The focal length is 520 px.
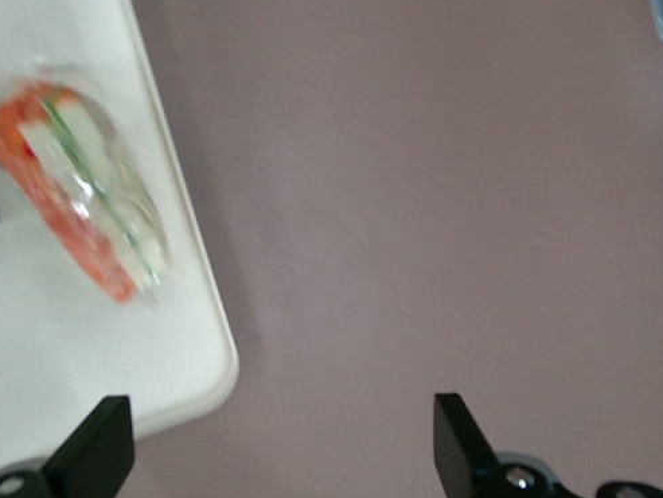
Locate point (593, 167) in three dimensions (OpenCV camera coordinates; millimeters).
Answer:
(218, -68, 430)

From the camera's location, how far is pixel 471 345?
419 mm

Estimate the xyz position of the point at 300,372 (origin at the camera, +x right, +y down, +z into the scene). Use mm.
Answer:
(-23, 90, 384)

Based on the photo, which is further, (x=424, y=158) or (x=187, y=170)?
(x=424, y=158)

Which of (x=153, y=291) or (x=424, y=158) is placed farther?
(x=424, y=158)

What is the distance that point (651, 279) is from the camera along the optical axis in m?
0.459

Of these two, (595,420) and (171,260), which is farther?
(595,420)

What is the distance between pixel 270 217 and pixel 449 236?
140 mm

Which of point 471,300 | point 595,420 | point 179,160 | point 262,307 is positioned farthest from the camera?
point 595,420

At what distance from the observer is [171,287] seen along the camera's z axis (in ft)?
1.145

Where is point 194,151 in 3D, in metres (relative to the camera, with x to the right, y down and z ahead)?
(-0.093, -0.066, 0.345)

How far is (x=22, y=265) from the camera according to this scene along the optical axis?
32.3 cm

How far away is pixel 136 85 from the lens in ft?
1.078

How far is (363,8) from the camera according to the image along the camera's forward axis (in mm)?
364

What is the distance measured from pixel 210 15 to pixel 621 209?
0.366 meters

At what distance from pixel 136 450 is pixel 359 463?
16.4 centimetres

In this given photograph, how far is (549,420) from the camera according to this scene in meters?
0.447

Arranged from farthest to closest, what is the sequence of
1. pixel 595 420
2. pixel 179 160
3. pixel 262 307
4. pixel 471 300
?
pixel 595 420
pixel 471 300
pixel 262 307
pixel 179 160

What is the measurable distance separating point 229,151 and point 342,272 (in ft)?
0.390

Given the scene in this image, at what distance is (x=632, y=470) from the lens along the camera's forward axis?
1.564ft

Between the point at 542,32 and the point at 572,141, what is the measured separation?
0.091 metres

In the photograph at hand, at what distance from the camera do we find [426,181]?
1.289ft

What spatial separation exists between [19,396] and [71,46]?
226 millimetres
